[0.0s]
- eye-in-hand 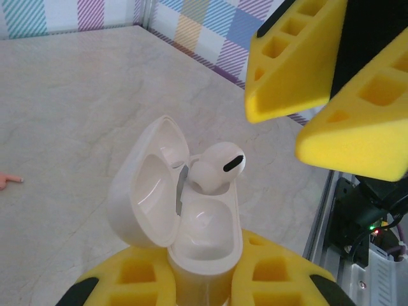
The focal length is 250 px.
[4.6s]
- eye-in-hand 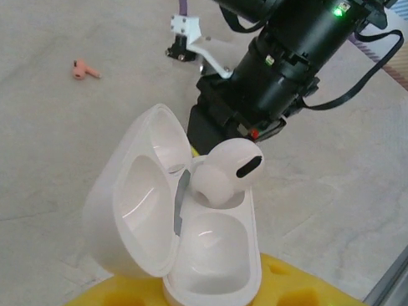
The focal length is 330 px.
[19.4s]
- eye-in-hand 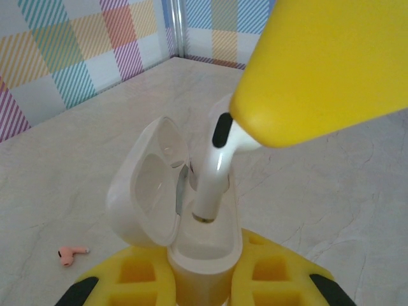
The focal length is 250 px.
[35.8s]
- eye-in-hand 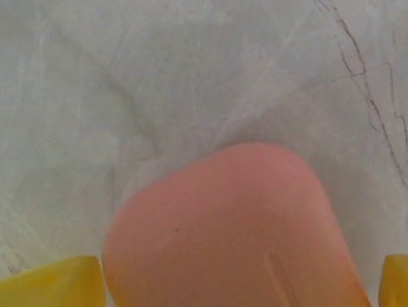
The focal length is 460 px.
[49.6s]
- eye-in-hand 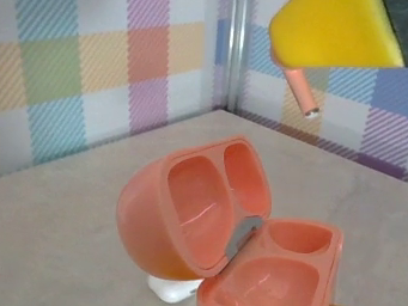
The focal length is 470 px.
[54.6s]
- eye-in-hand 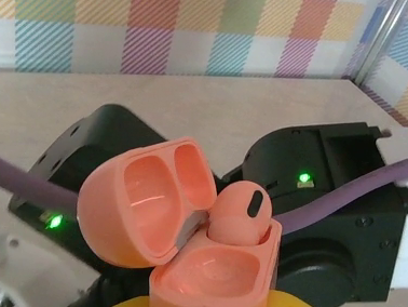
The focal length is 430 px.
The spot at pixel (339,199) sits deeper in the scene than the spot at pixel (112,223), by 9.4 centimeters.
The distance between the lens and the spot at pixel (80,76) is 70.3 centimeters.
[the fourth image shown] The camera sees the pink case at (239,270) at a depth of 8.4 centimeters.
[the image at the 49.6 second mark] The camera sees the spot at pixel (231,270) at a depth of 8.2 centimeters.
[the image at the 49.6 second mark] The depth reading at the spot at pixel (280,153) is 77.1 centimeters.
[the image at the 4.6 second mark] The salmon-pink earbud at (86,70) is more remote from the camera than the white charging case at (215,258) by 29.8 centimeters.
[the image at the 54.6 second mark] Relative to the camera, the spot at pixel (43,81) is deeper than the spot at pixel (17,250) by 40.4 centimeters.
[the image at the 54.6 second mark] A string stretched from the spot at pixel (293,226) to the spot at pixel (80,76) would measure 61.2 centimeters.
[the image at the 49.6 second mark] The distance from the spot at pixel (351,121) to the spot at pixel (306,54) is 73.4 centimeters.
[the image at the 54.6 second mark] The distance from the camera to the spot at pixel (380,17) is 96.5 centimeters.
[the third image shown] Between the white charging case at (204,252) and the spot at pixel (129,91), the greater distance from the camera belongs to the spot at pixel (129,91).
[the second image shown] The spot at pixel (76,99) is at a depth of 35.0 centimeters.
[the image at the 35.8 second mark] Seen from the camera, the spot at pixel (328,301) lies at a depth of 8.4 centimeters.
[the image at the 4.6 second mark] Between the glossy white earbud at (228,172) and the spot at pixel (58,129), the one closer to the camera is the glossy white earbud at (228,172).
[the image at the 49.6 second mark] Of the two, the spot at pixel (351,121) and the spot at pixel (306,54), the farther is the spot at pixel (351,121).
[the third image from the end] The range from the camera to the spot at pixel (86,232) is 10.2 centimeters.
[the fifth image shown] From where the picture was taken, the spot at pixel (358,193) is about 66.4 centimeters away.
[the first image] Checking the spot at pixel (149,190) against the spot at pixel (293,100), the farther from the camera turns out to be the spot at pixel (293,100).
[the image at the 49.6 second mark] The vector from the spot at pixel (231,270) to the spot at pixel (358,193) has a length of 62.3 centimeters.
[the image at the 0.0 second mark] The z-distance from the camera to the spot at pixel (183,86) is 61.8 centimeters.
